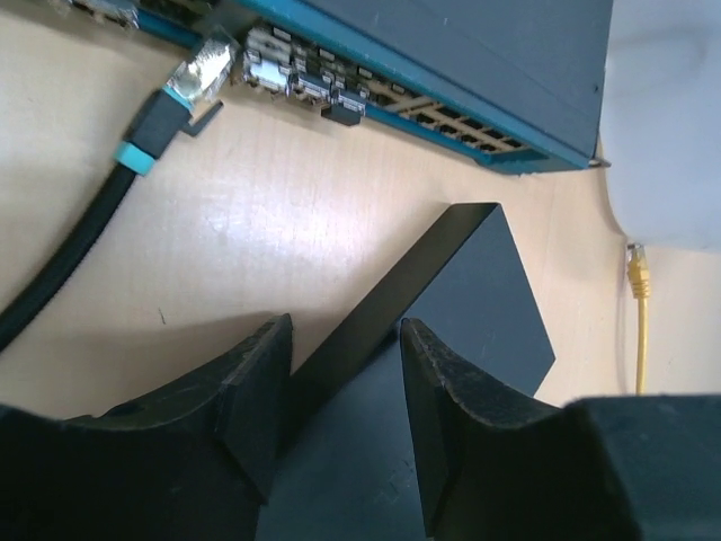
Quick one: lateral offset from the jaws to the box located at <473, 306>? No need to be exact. It comes to 5 cm right.
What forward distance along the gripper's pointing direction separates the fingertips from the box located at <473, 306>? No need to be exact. 2 cm in the pointing direction.
